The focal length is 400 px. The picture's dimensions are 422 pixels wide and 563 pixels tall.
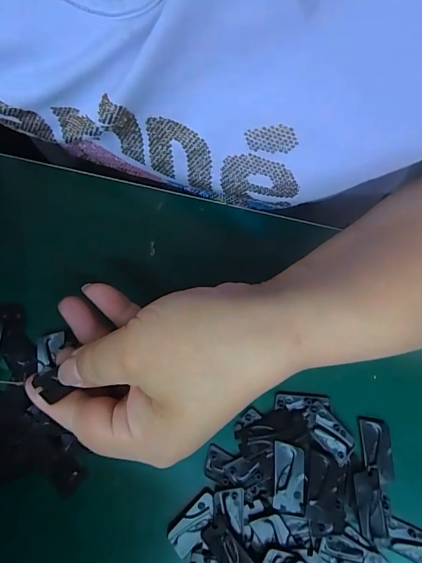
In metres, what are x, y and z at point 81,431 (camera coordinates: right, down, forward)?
(-0.060, 0.069, 0.186)

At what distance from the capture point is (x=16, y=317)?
0.820 feet

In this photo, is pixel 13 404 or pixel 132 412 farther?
pixel 13 404

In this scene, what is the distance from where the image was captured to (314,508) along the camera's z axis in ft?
0.704

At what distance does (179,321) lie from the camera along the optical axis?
0.166 m

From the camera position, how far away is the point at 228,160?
0.202 meters

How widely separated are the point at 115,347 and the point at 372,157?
0.449ft

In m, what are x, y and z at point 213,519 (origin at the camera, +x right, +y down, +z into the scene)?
(0.002, 0.132, 0.223)

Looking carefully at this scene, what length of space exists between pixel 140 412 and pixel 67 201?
0.159m

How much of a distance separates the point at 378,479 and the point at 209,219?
7.54 inches

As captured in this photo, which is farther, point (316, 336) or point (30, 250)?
point (30, 250)

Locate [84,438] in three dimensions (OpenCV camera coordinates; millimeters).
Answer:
(-58, 72, 185)

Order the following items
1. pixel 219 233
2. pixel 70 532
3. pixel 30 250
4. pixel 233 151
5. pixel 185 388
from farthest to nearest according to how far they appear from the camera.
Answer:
pixel 70 532 → pixel 219 233 → pixel 30 250 → pixel 233 151 → pixel 185 388

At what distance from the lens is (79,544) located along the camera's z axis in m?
0.518

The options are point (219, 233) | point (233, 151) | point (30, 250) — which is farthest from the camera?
point (219, 233)

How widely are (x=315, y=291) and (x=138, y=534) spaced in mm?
527

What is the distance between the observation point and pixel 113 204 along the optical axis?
0.910 ft

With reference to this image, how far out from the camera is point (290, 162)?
0.186 m

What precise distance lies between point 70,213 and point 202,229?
9.0 centimetres

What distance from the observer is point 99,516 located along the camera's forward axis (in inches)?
21.56

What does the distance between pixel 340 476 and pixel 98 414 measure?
0.138 meters

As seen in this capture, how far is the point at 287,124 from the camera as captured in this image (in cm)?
17.0

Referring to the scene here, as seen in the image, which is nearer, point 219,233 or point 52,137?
point 52,137
